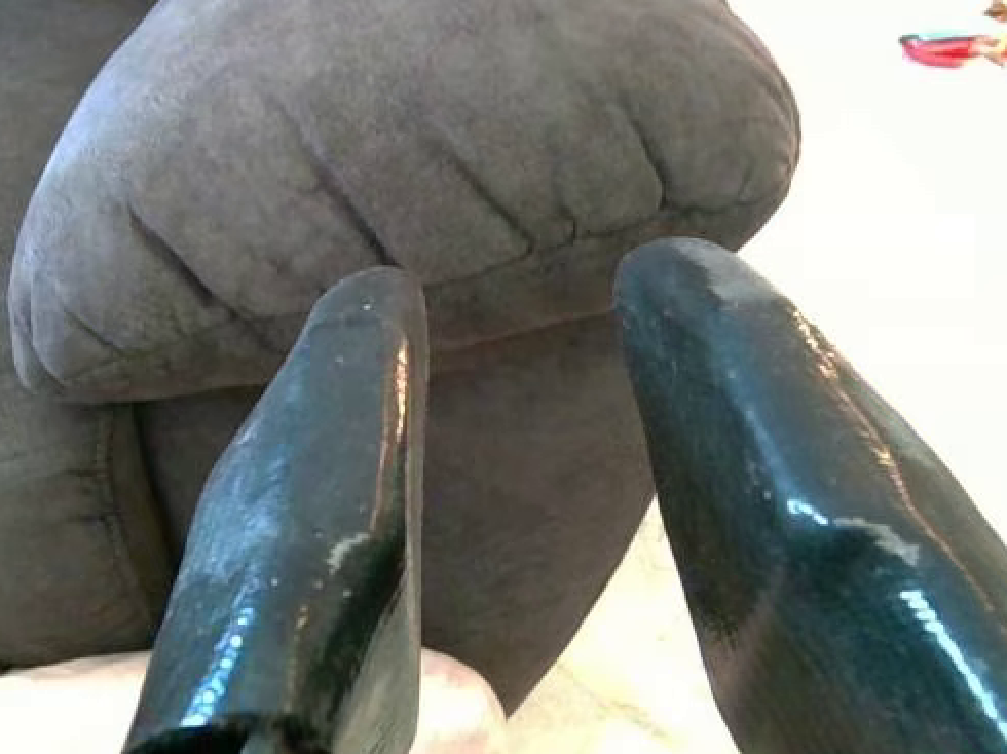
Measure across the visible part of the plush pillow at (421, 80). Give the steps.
Physical size ~ 22.7 cm
Edges: (58, 144), (742, 25)
Size in the image = sqrt((742 - 58)**2 + (144 - 25)**2) = 694 px
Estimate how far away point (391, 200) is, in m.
0.224
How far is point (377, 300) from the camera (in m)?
0.081
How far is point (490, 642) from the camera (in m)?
0.410
